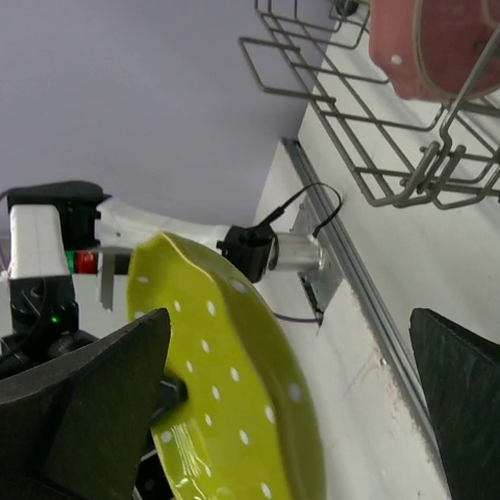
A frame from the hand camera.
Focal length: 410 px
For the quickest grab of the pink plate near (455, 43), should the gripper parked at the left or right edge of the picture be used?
Right.

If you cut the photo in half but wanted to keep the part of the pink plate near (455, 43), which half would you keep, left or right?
Right.

